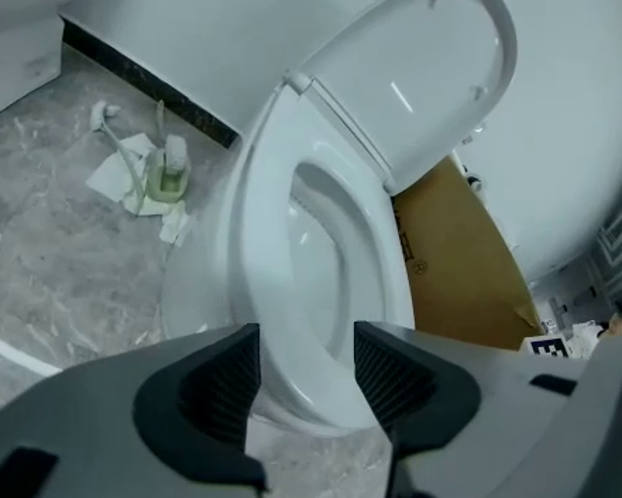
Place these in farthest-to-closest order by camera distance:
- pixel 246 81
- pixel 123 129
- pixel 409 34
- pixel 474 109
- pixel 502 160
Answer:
pixel 502 160, pixel 246 81, pixel 123 129, pixel 474 109, pixel 409 34

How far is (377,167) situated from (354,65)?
0.788 feet

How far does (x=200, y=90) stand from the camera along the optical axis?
58.6 centimetres

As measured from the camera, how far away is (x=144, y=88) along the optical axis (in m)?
0.526

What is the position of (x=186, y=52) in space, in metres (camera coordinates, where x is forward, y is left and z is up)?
(0.461, 0.409, 0.629)

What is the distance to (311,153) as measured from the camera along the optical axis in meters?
0.322

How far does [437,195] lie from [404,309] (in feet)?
1.033

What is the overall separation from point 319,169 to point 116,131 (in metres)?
0.646

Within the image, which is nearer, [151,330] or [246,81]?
[151,330]

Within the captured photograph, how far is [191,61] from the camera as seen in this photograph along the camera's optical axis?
1.602 ft

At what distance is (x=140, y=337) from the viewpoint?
40.1 centimetres

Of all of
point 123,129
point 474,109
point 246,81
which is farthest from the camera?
point 246,81

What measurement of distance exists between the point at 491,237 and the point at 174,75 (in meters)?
1.047

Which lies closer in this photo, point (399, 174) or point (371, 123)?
point (371, 123)

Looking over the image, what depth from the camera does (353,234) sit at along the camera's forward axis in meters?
0.444

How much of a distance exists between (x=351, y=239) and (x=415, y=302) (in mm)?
200

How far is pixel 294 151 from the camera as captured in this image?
0.920ft

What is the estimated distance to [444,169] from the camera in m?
0.484

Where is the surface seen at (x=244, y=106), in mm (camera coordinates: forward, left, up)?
(654, 244, 517)

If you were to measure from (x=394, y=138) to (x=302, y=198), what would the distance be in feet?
0.917

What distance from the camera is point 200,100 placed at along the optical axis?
0.616m

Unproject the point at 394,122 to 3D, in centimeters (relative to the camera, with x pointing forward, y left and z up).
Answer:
(43.5, -20.2, 29.9)

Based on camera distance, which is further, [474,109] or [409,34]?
[474,109]
